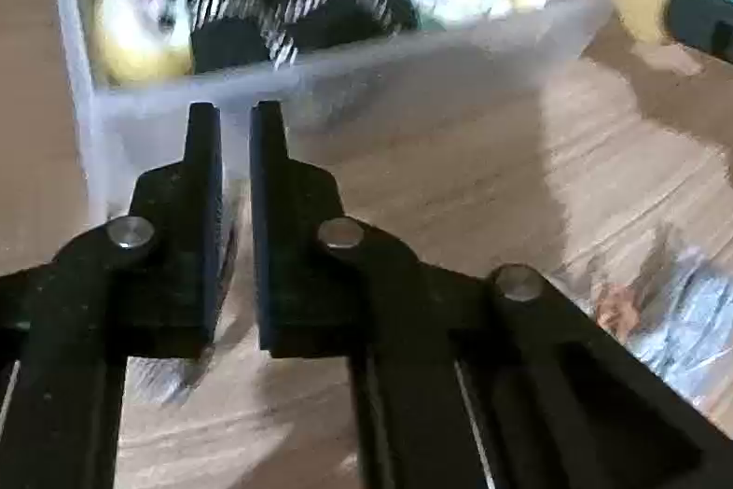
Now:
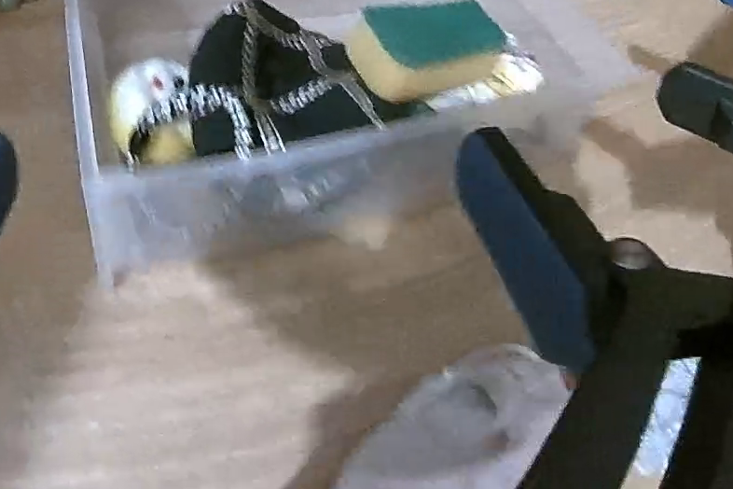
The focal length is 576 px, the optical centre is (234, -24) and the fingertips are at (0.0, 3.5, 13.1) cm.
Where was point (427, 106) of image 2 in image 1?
[435, 18]
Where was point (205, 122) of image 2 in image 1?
[204, 34]
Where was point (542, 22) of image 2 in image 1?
out of view
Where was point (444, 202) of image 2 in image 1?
[451, 121]
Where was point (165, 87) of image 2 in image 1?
out of view
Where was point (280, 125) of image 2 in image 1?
[285, 35]
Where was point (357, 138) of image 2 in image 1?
[368, 49]
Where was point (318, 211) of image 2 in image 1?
[329, 129]
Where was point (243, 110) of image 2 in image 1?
[245, 20]
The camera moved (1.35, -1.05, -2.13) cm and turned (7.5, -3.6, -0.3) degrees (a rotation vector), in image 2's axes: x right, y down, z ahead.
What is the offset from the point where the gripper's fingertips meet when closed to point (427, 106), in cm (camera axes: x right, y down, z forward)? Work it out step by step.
Match in image 1: (435, 18)
Lens distortion: small
With the camera's turn undone = (435, 18) rotated by (-7.5, 3.6, 0.3) degrees = (480, 98)
Shift in x = 480 - 427 = 53 px
Pixels from centre = 480 - 234 = 246 px
Depth = (focal length × move right - pixels from centre × move ahead) / shift = (576 × 1.35 - 246 × (-2.13)) / 53 = (777.6 - (-523.98)) / 53 = 1301.58 / 53 = 24.6 cm
Right of the camera ≈ 8.7 cm
Down from the camera ≈ 5.9 cm
Offset = (right, down, depth) - fingertips = (8.7, 5.9, 24.6) - (0.0, 3.5, 13.1) = (8.7, 2.4, 11.5) cm
Would closing now pinch that exact spot? no
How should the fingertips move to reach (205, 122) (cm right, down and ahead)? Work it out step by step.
Match in image 1: (204, 34)
Lens distortion: small
With the camera's turn undone = (204, 34) rotated by (-7.5, 3.6, 0.3) degrees = (239, 111)
Shift in x = 239 - 205 = 34 px
Pixels from centre = 239 - 234 = 5 px
Depth = (focal length × move right - pixels from centre × move ahead) / shift = (576 × 1.35 - 5 × (-2.13)) / 34 = (777.6 - (-10.65)) / 34 = 788.25 / 34 = 23.2 cm
Right of the camera = (x - centre x) × depth / focal length = (205 - 234) × 23.2 / 576 = -1.2 cm
Down from the camera = (y - centre y) × depth / focal length = (122 - (-24)) × 23.2 / 576 = 5.9 cm
Offset = (right, down, depth) - fingertips = (-1.2, 5.9, 23.2) - (0.0, 3.5, 13.1) = (-1.2, 2.4, 10.1) cm
Would closing now pinch that exact spot? no
